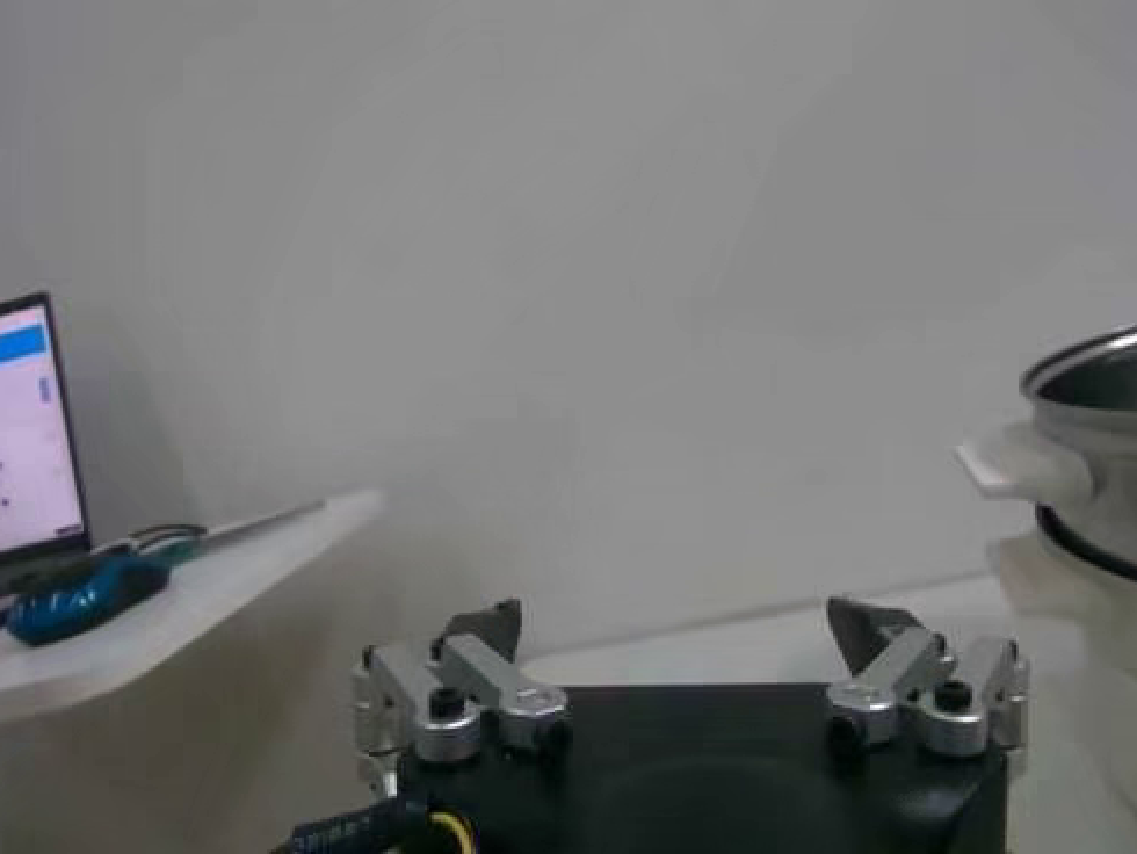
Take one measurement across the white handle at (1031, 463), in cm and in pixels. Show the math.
Real span ≈ 6.5 cm
Endpoints: (956, 454), (1090, 470)
Span in the image = √((1090 - 956)² + (470 - 454)²) = 135 px
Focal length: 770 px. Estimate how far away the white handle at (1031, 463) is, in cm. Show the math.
Depth = focal length · real span / span in the image = 770 · 6.5 / 135 = 37.1 cm
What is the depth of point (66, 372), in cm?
76.3
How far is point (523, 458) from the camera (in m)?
0.720
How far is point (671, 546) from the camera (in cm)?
71.9
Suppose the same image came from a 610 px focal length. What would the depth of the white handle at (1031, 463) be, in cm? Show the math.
Depth = focal length · real span / span in the image = 610 · 6.5 / 135 = 29.4 cm
